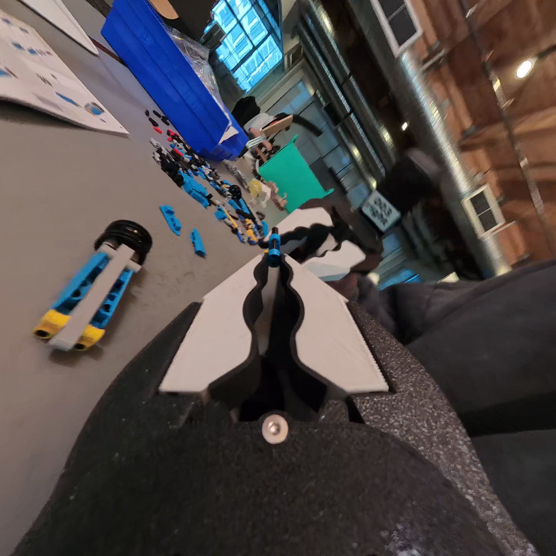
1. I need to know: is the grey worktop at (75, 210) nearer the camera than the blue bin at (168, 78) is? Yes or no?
yes
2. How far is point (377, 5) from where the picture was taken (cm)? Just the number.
255.7
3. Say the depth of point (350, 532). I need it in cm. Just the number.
3.8
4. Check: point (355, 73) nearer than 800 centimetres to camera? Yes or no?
yes
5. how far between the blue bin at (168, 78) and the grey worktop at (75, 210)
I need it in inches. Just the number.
17.9
